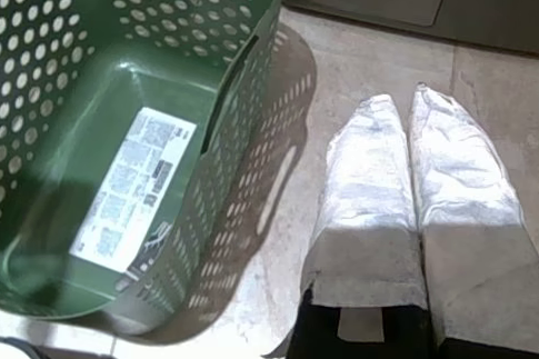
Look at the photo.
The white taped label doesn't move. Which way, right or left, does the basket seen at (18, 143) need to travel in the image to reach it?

right

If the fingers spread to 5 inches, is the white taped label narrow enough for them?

yes

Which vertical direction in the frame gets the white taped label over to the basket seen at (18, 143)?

up

